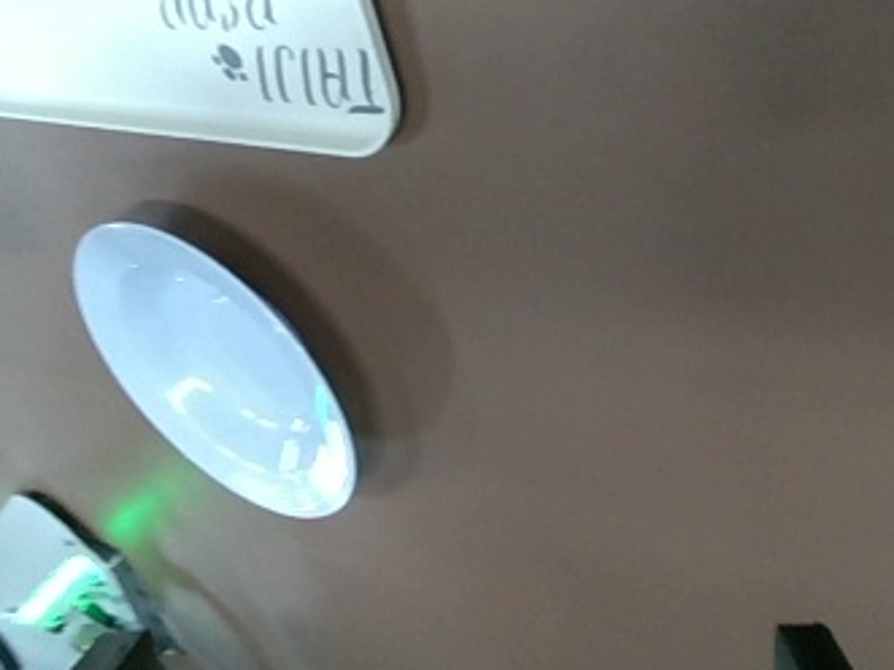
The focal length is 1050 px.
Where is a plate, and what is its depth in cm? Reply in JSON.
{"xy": [203, 357], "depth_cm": 66.6}
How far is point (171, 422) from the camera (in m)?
0.699
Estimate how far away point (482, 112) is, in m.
0.428
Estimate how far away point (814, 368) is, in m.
0.408
